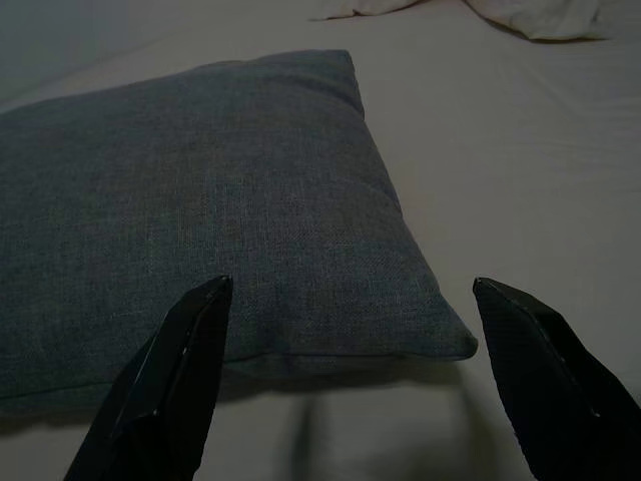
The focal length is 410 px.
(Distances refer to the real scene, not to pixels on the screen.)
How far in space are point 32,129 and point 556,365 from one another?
0.27m

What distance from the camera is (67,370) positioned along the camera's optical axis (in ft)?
0.52

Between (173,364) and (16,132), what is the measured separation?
0.23m

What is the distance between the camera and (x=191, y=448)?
0.08 m

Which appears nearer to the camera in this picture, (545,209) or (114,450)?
(114,450)

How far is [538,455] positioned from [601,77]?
424mm

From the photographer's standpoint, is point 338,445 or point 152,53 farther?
point 152,53

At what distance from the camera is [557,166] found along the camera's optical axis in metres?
0.30

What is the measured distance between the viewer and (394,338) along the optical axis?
0.527 ft

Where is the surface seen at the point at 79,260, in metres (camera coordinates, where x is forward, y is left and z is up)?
(0.163, 0.096, -0.010)

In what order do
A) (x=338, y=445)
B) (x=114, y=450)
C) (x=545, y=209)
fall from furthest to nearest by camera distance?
(x=545, y=209)
(x=338, y=445)
(x=114, y=450)

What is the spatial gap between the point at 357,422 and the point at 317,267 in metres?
0.09

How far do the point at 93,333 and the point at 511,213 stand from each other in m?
0.25

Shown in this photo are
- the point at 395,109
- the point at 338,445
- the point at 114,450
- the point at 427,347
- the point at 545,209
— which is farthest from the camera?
the point at 395,109

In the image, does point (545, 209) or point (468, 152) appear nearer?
point (545, 209)

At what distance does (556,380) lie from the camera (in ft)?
0.25

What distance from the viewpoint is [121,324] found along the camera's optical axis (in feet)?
0.51

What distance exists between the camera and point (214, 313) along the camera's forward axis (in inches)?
3.73

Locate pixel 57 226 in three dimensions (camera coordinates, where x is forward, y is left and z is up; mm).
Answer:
(172, 111, 3)

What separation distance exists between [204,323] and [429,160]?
28.7 cm

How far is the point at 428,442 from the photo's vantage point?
18.9cm

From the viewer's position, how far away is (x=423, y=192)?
311mm

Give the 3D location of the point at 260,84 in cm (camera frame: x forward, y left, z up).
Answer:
(24.6, 3.5, 9.1)
